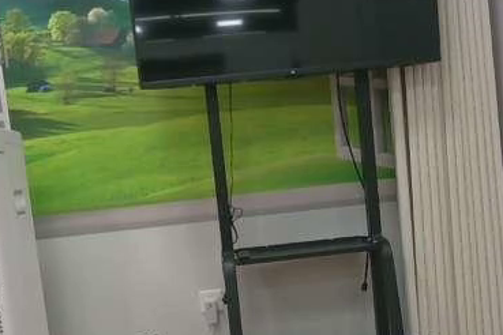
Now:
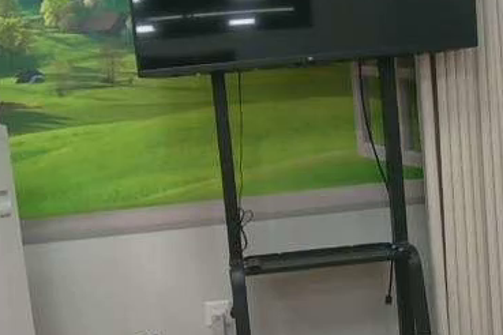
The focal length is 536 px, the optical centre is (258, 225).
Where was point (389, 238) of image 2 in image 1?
[364, 232]
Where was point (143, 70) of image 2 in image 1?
[144, 82]
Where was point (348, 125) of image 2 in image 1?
[328, 130]
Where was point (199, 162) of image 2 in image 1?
[194, 164]
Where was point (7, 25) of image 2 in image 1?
[18, 39]
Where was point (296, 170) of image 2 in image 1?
[281, 171]
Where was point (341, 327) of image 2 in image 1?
[323, 313]
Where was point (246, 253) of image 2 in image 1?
[236, 246]
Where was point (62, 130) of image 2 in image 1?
[68, 134]
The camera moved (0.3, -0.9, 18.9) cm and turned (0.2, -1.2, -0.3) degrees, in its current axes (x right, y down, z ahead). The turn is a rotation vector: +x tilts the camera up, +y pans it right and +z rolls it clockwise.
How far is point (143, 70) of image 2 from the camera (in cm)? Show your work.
Match in image 1: (144, 82)
Lens distortion: small
Corrected for the turn = (144, 82) rotated by (-0.2, 1.2, 0.3) degrees = (157, 84)
Shift in x = 157 − 143 = 14 px
Pixels from centre = 157 − 258 = -101 px
Depth = (focal length × move right − pixels from centre × move ahead) / shift = (536 × 0.3 − (-101) × 18.9) / 14 = (160.8 − (-1908.9)) / 14 = 2069.7 / 14 = 147.8 cm
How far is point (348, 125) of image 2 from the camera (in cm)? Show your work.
Match in image 1: (328, 130)
Lens distortion: small
Corrected for the turn = (328, 130) rotated by (-0.2, 1.2, 0.3) degrees = (340, 132)
Shift in x = 340 − 348 = -8 px, too small to triangulate
Depth ≈ 175.9 cm
